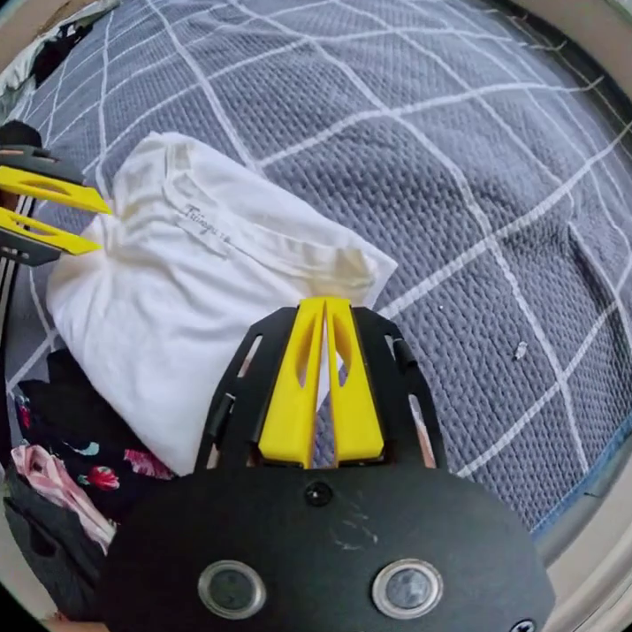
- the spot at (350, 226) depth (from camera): 22.1 centimeters
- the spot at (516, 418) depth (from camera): 19.9 centimeters
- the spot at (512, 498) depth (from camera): 18.7 centimeters
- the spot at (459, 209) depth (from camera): 21.7 centimeters
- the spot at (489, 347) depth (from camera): 20.8 centimeters
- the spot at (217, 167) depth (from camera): 21.5 centimeters
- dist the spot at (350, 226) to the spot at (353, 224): 0.3 centimeters
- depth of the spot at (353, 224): 22.1 centimeters
